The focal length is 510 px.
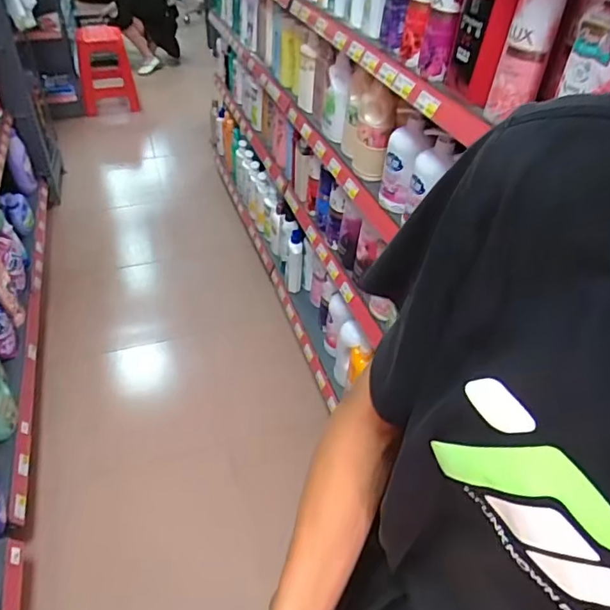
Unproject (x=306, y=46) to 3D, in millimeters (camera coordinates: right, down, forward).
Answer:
(5, -701, 1361)

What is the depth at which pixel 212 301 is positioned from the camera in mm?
2101

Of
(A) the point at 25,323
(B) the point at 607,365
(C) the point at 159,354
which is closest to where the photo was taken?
(B) the point at 607,365

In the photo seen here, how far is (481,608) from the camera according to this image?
331 millimetres

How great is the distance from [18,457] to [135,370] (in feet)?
1.931

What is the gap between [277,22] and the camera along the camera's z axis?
5.180 ft

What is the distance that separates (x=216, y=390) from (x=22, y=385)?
0.742 metres

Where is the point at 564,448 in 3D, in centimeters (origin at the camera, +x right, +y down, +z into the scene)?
(11.4, 6.3, 23.4)

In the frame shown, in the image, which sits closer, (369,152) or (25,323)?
(369,152)

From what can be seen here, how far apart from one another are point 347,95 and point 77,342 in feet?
4.361

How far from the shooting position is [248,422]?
7.002 ft

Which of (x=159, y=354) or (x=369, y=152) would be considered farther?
(x=159, y=354)

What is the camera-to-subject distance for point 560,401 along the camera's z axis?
0.231m

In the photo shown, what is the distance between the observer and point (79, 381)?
1801 millimetres

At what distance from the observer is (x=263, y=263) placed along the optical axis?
7.245ft

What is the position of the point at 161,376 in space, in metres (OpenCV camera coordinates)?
(-0.560, 0.278, 1.995)

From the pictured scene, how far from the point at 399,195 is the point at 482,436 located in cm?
88.3

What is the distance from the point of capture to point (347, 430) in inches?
17.38

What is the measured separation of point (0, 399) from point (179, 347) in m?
0.716

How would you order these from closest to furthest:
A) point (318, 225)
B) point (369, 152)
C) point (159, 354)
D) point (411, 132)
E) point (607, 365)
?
point (607, 365) < point (411, 132) < point (369, 152) < point (318, 225) < point (159, 354)

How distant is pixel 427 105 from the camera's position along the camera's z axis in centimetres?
85.0

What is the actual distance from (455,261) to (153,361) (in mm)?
1845

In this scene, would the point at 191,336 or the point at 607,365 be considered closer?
the point at 607,365
